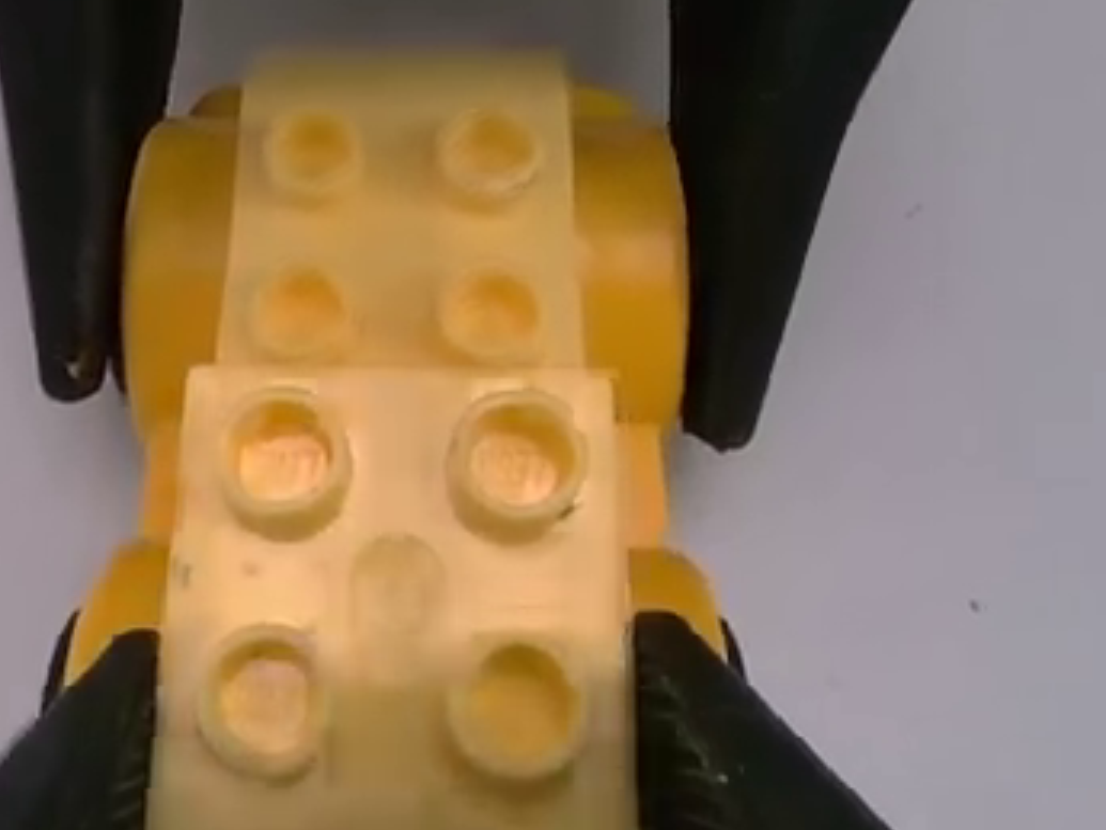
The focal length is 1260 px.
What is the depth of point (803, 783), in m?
0.067
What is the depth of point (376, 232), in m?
0.109
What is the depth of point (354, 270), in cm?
10.7
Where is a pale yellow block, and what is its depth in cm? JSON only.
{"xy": [392, 719], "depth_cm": 8.2}
